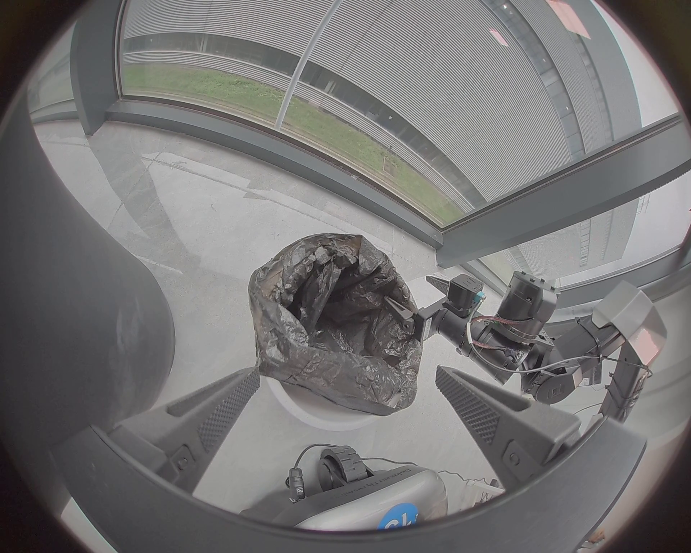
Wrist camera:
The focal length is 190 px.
<question>Measure the straight-line distance from the spot at pixel (421, 202) to the spot at pixel (236, 256).
A: 45.7 cm
B: 64.8 cm
C: 91.8 cm
D: 32.2 cm</question>
<answer>B</answer>
<question>Please give distance of the spot at pixel (264, 224) from the spot at pixel (380, 421).
A: 63.5 cm
B: 131.0 cm</question>
<answer>A</answer>
<question>is the spot at pixel (380, 421) nearer to camera compared to the spot at pixel (421, 202)
A: No
B: Yes</question>
<answer>B</answer>
<question>What's the range from the camera to the spot at pixel (252, 124)?
A: 12.3 cm
B: 41.3 cm
C: 22.5 cm</question>
<answer>B</answer>
<question>Determine whether the spot at pixel (237, 215) is located at a distance greater than 26 cm from the camera.
A: Yes
B: No</question>
<answer>A</answer>
<question>Find the distance between the spot at pixel (374, 114) and the camera.
A: 38.8 cm
B: 17.9 cm
C: 8.3 cm</question>
<answer>A</answer>
